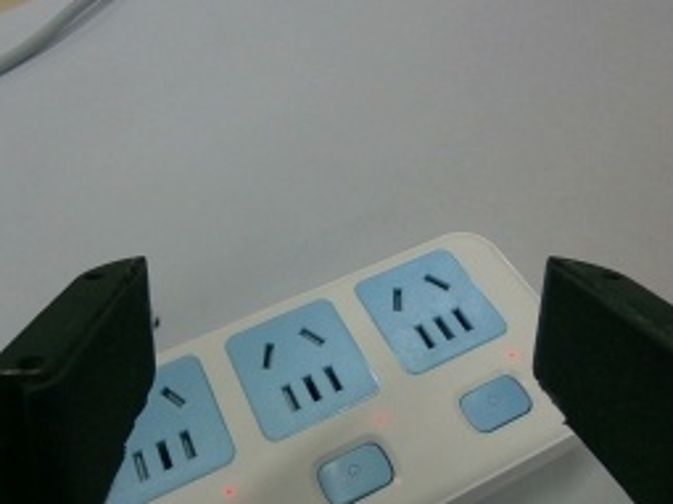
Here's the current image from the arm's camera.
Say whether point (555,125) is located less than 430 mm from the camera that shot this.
yes
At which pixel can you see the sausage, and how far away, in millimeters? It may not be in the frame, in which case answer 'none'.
none
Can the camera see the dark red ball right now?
no
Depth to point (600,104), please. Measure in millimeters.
279 mm
